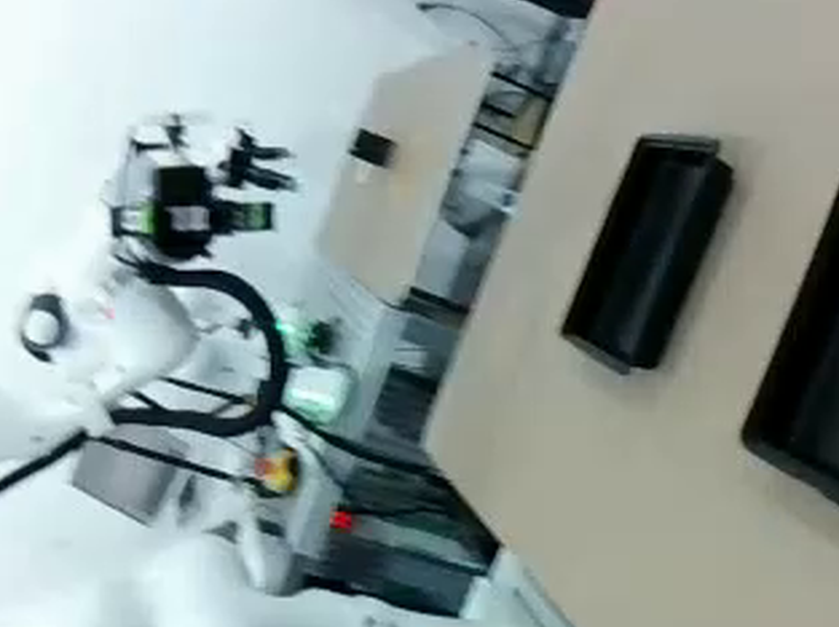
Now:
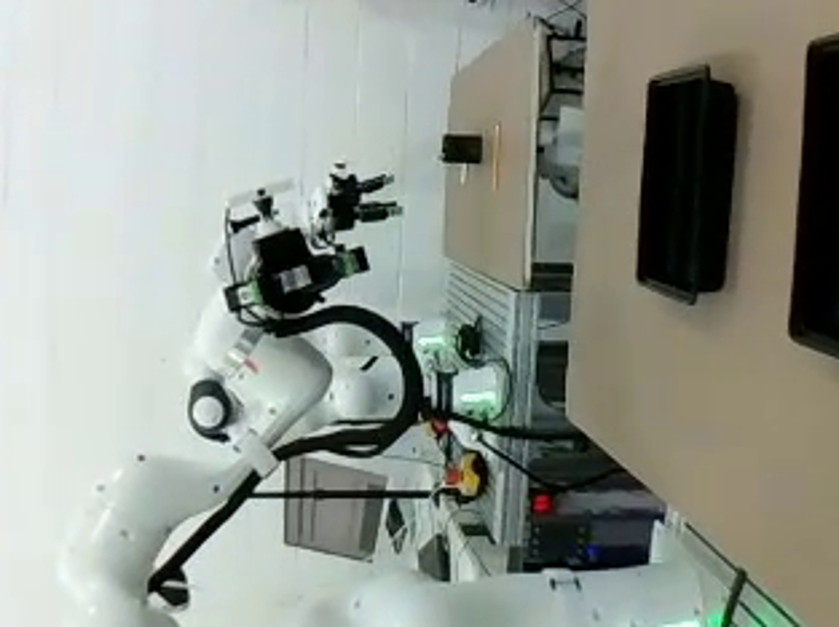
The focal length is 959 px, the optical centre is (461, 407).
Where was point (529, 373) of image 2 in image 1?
[374, 390]
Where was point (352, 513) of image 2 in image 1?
[147, 473]
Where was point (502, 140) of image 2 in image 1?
[417, 153]
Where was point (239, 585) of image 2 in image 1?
[15, 515]
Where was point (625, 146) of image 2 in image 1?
[580, 195]
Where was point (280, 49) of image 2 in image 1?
out of view
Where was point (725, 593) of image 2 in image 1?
out of view
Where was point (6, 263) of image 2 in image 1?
out of view
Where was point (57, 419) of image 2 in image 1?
out of view
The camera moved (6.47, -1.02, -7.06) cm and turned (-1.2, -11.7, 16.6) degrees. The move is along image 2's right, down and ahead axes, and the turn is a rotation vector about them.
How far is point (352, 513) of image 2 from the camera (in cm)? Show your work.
Same point in image 1: (147, 473)
Lens distortion: too large to triangulate
Depth by eye ~ 330.6 cm
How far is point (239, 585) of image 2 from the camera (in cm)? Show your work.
Same point in image 1: (15, 515)
Lens distortion: too large to triangulate
Depth by eye ~ 360.7 cm
